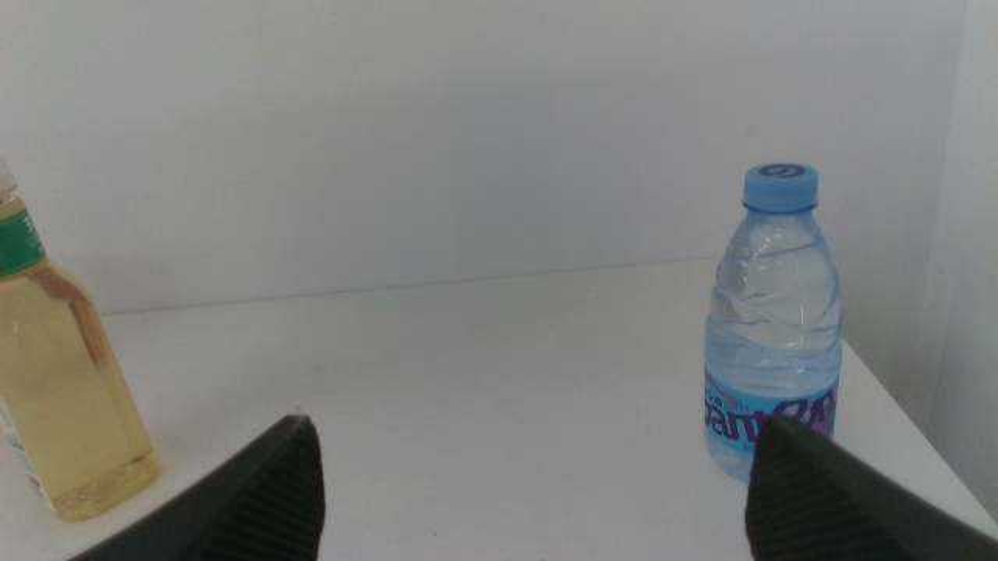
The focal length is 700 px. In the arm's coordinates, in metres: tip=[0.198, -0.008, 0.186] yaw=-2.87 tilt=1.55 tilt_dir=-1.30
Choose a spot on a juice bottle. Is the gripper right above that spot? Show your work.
Juice bottle: pixel (64, 388)
Where the gripper would land: below the picture
Offset right in the picture ≈ -0.255 m
Offset up in the picture ≈ 0.235 m
Picture right, in the arm's axes = (cos(yaw), sin(yaw)) = (cos(-2.87), sin(-2.87)) = (-0.963, -0.268)
Picture up, in the arm's axes = (-sin(yaw), cos(yaw)) = (0.268, -0.963)
Move = offset right * picture right + offset up * picture up = -0.255 * (-0.963, -0.268) + 0.235 * (0.268, -0.963) = (0.309, -0.158) m
Target = tip + move = (0.198, -0.008) + (0.309, -0.158) = (0.507, -0.166) m
Length of the move = sqrt(0.309^2 + (-0.158)^2) = 0.347 m
Lined up (within 0.02 m)? 0.347 >= 0.02, so no
